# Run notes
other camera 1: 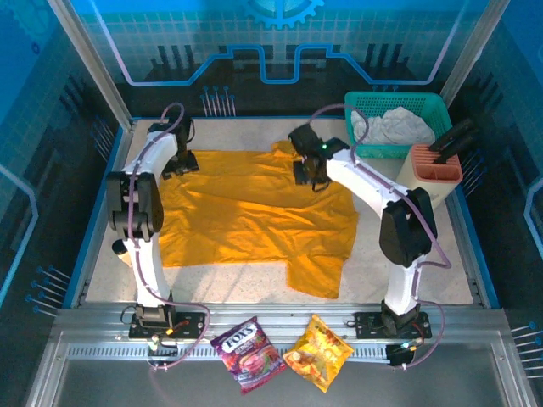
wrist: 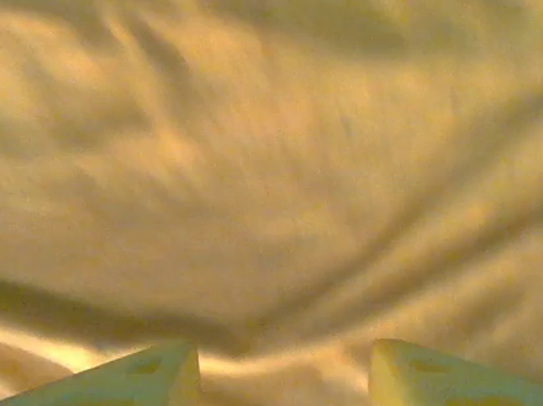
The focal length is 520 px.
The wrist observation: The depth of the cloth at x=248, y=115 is 21cm.
